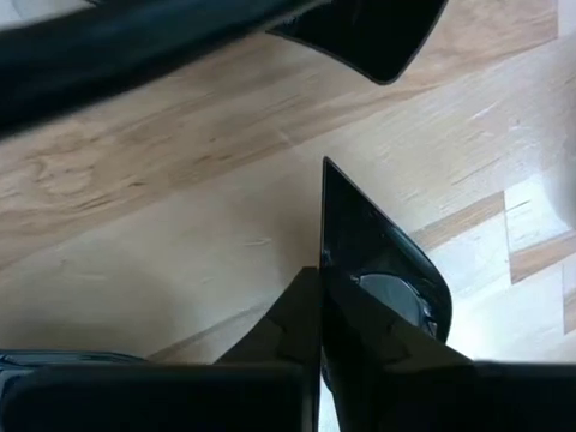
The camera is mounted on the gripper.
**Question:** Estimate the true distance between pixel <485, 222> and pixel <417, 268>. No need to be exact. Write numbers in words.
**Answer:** Three centimetres

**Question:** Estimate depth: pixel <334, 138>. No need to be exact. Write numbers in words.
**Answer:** Eleven centimetres

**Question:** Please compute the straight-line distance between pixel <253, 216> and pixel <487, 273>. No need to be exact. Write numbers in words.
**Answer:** Ten centimetres

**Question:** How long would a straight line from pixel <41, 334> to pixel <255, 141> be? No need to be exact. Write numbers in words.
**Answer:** Eight centimetres

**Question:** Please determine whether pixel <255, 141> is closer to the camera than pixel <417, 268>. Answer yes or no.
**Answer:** Yes

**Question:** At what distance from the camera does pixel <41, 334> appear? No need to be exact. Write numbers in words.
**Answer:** Eleven centimetres

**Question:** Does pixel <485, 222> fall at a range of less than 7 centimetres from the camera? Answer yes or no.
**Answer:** No

